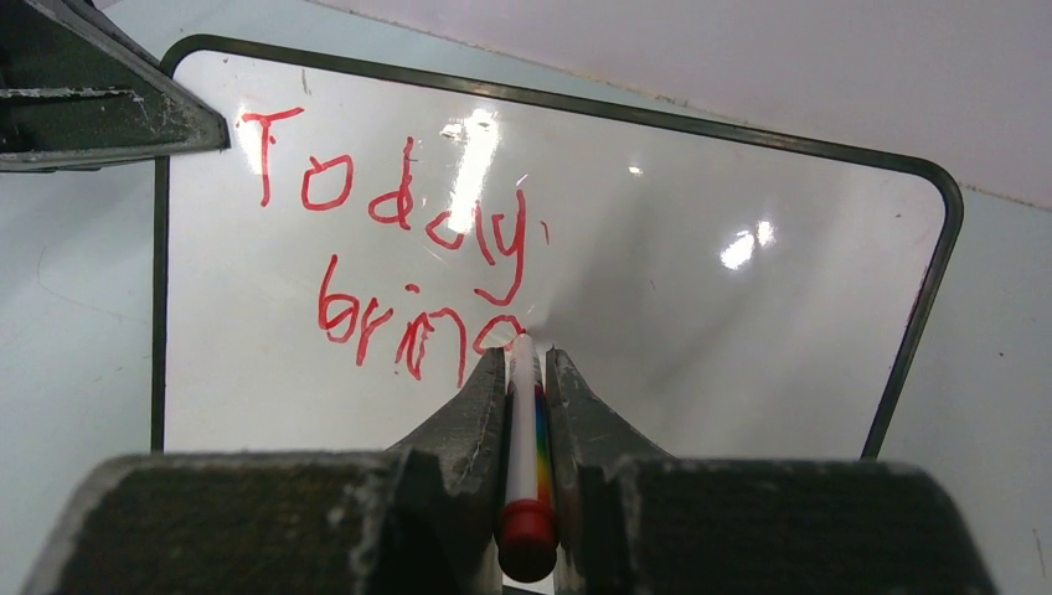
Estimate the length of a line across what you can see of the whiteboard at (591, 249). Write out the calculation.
Physical size ≈ 30.1 cm
Opposite edges: (158, 242), (947, 256)
Apparent size = sqrt((947 - 158)^2 + (256 - 242)^2) = 789 px
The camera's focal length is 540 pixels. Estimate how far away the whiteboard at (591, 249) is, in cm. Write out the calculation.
Depth = focal length * physical size / apparent size = 540 * 30.1 / 789 = 20.6 cm
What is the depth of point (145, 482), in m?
0.034
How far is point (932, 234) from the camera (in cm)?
18.5
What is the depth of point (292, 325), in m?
0.217
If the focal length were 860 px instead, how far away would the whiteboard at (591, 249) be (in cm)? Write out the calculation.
Depth = focal length * physical size / apparent size = 860 * 30.1 / 789 = 32.8 cm
